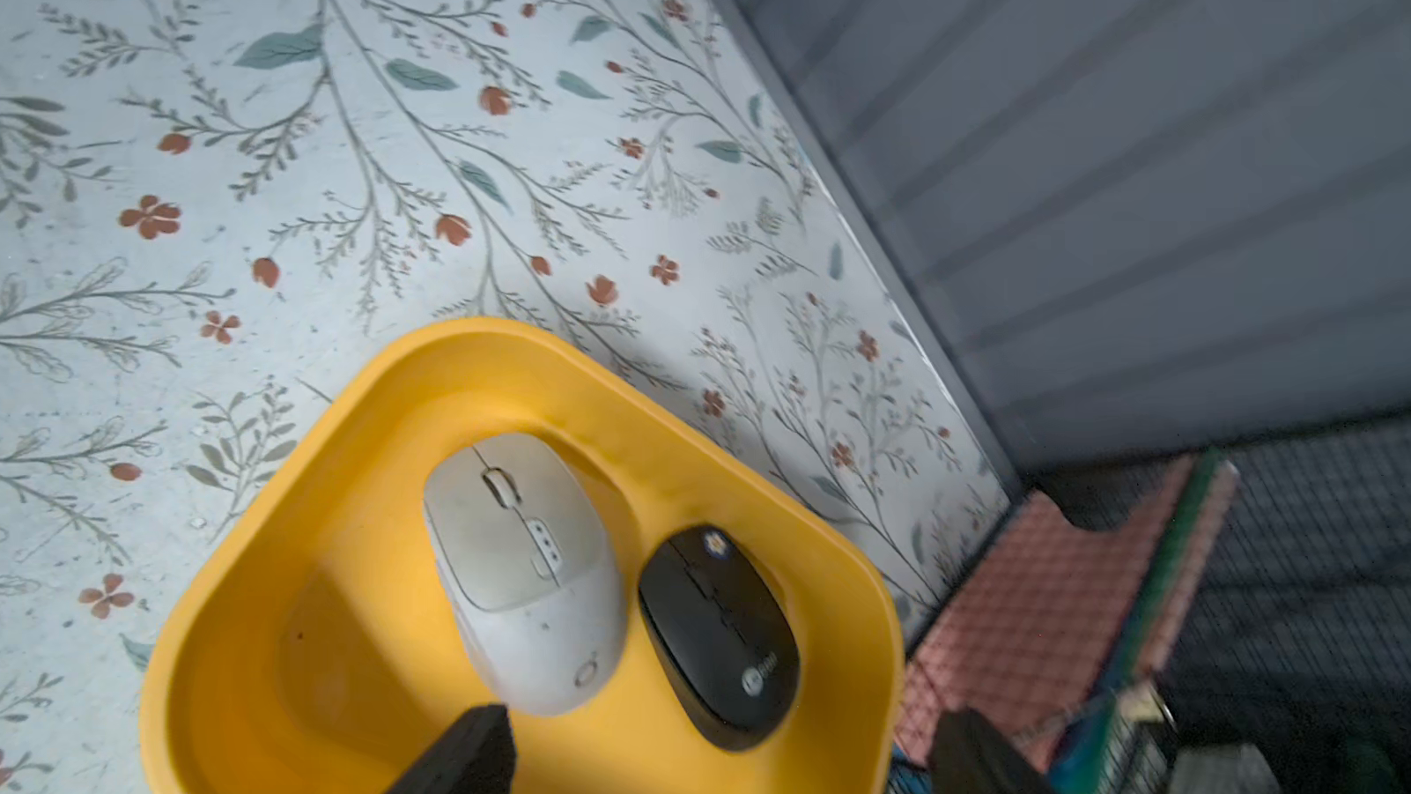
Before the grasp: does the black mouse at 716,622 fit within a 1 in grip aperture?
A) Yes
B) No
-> B
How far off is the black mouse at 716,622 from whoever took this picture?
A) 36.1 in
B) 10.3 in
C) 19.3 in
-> B
